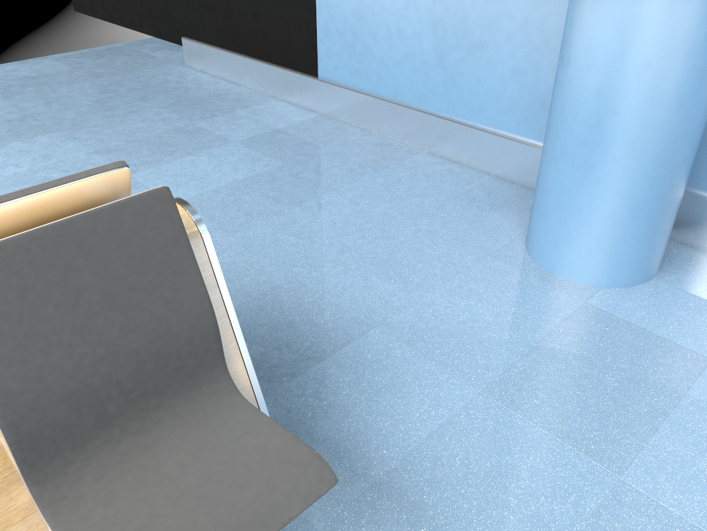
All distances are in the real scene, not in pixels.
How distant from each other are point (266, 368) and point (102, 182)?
96 cm

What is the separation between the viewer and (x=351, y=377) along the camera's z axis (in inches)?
84.2

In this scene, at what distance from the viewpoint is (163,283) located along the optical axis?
1.37 m

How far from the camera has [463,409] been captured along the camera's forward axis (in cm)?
201

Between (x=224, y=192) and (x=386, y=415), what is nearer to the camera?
(x=386, y=415)

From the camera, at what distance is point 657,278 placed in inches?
105

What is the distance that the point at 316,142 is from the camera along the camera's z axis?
3.98 meters

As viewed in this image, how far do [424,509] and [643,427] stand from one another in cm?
78

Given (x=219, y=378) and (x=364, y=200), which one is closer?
(x=219, y=378)

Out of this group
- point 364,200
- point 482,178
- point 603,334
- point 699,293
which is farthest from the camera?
point 482,178

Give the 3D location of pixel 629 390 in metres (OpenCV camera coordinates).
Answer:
(0.94, 0.42, 2.09)

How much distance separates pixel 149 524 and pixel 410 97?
3.13 meters

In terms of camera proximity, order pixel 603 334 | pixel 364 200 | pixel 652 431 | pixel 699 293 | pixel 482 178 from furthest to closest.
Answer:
pixel 482 178
pixel 364 200
pixel 699 293
pixel 603 334
pixel 652 431

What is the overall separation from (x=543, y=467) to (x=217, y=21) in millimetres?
5020

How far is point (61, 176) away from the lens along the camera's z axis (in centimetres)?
353

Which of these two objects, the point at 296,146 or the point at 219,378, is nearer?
the point at 219,378

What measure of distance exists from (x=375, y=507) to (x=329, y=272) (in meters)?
1.20

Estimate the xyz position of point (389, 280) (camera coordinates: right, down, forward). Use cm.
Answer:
(15, 6, 264)

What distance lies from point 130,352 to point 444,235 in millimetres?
1917

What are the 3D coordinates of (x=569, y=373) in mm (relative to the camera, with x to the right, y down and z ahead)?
(762, 380, 2156)

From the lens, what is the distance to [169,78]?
17.0 ft

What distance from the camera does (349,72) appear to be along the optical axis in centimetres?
412

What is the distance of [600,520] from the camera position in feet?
5.48
